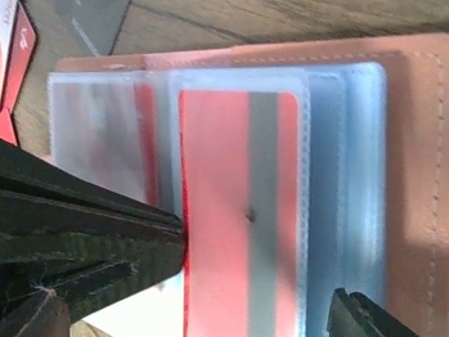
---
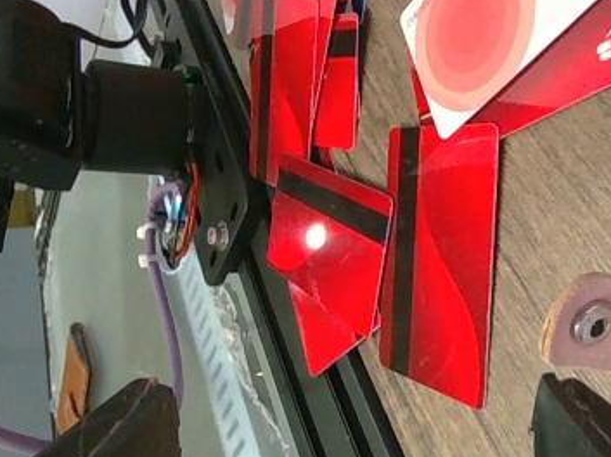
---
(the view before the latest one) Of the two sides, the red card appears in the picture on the left.
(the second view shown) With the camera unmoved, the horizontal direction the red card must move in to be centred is left.
